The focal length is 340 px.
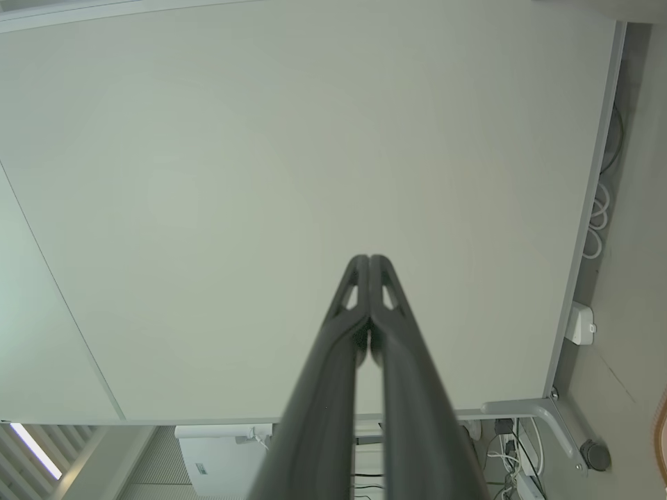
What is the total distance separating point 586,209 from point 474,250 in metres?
0.241

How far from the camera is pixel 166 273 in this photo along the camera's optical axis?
0.780 m

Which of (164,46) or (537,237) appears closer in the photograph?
(164,46)

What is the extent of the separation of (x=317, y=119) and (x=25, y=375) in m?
1.048

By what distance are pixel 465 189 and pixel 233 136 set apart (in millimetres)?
446

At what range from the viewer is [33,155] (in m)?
0.688

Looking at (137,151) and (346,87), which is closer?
(346,87)

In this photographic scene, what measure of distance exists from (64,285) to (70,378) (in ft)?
1.020

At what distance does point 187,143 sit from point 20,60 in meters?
0.309

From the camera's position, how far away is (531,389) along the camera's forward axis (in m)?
0.853

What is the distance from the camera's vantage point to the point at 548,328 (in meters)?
0.764

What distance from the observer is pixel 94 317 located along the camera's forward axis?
851mm

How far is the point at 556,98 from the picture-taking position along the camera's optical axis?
554 mm

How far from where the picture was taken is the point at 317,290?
0.768 metres

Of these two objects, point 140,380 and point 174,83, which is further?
point 140,380

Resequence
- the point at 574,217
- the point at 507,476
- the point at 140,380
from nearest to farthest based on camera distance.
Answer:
the point at 574,217 < the point at 140,380 < the point at 507,476

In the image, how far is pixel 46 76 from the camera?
0.622 meters

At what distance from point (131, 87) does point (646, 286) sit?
1.000 meters

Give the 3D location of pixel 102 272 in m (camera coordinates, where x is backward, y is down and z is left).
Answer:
(-0.792, 0.049, 0.502)

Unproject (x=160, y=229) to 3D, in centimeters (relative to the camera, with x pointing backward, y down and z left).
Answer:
(-73.4, -4.2, 35.1)

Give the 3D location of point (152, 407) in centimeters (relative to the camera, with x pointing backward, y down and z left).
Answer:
(-97.8, 43.1, 49.3)

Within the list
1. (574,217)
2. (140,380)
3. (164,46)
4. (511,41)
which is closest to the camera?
(511,41)

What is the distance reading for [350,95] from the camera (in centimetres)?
58.8
